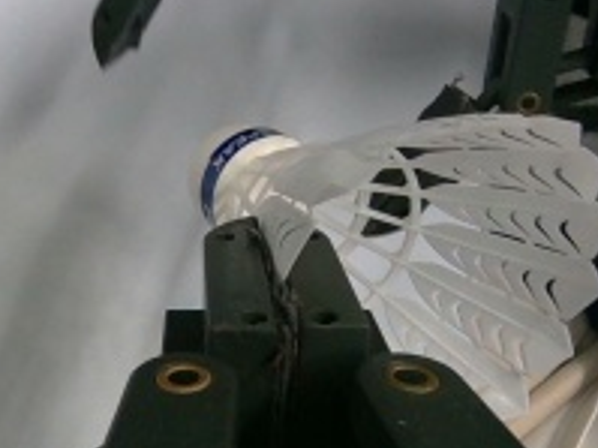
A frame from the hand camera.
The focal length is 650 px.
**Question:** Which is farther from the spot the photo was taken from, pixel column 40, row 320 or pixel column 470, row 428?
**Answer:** pixel column 40, row 320

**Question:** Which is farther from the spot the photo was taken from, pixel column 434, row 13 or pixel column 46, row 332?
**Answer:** pixel column 434, row 13

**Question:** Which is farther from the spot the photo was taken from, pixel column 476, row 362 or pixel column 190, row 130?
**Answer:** pixel column 190, row 130

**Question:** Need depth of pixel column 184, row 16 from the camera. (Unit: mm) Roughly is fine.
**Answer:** 308

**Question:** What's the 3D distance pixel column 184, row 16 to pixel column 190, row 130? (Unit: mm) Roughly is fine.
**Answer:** 66

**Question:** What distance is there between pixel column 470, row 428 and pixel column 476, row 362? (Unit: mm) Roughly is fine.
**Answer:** 103

